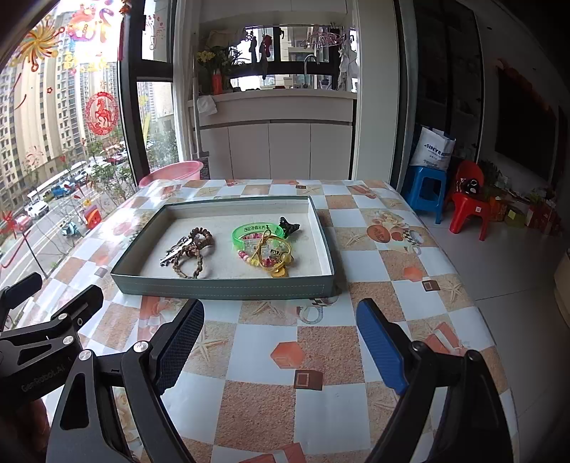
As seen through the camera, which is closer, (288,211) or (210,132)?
(288,211)

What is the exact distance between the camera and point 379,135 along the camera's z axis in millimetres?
1175

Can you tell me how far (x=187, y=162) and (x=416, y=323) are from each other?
4.502 feet

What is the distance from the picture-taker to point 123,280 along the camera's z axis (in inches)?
8.98

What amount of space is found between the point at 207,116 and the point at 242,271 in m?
1.45

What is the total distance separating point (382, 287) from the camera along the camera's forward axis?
0.25m

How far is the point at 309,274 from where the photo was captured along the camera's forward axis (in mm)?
275

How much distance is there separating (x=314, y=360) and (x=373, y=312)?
4.59 inches

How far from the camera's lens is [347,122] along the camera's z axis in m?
1.27

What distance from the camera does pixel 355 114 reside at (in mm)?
1221

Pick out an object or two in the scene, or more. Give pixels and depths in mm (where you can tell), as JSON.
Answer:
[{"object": "translucent green bangle", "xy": [257, 233]}, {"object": "small black hair clip", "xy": [289, 225], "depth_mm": 337}]

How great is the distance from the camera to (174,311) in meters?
0.23

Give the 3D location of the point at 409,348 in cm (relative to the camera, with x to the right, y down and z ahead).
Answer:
(5.2, 4.2, 6.9)

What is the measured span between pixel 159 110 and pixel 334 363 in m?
1.67

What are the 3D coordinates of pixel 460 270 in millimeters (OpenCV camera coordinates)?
(1137, 173, 1019)

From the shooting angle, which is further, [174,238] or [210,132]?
[210,132]

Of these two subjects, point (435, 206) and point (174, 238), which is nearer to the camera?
point (174, 238)

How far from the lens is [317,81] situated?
1558 millimetres
